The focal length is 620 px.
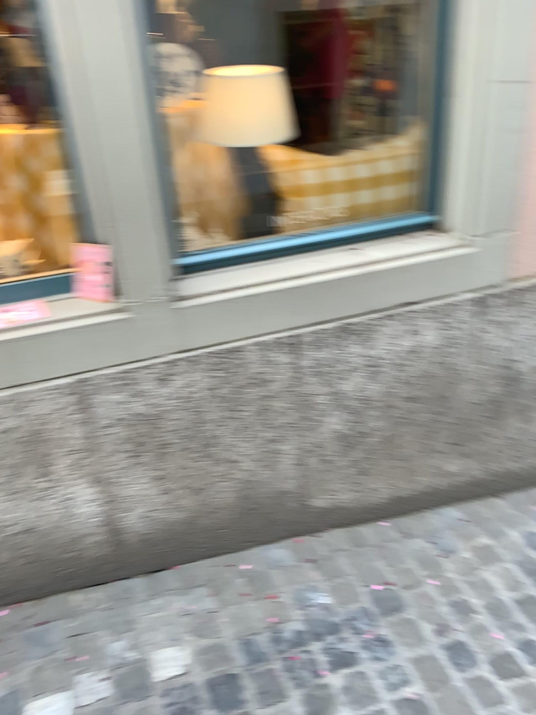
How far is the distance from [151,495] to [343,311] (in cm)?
80

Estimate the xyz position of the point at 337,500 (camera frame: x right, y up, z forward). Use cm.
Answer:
(24, -49, 212)

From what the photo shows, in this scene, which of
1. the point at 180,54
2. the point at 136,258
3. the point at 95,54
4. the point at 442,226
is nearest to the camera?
the point at 95,54

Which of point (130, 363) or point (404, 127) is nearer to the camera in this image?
point (130, 363)

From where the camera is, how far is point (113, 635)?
5.81ft

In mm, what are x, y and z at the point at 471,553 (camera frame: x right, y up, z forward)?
(687, -659, 2100)

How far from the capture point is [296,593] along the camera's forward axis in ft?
6.32

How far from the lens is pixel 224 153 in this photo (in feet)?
6.62

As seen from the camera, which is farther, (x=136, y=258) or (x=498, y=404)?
(x=498, y=404)

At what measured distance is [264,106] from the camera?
1.72 meters

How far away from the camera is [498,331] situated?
2.03m

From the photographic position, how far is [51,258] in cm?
187

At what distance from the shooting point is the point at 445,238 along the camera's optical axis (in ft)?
6.34

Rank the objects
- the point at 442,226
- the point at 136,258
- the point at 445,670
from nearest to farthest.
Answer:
the point at 136,258
the point at 445,670
the point at 442,226

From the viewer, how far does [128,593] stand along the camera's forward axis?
74.8 inches

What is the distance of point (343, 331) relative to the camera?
1852 millimetres

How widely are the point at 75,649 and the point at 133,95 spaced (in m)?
1.46

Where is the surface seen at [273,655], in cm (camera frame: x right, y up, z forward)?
(2, -83, 173)

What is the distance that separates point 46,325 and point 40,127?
2.06 feet

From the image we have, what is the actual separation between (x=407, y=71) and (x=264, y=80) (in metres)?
0.53

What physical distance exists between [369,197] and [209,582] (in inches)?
51.8

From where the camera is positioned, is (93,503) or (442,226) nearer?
(93,503)

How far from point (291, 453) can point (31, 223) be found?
1.08 meters
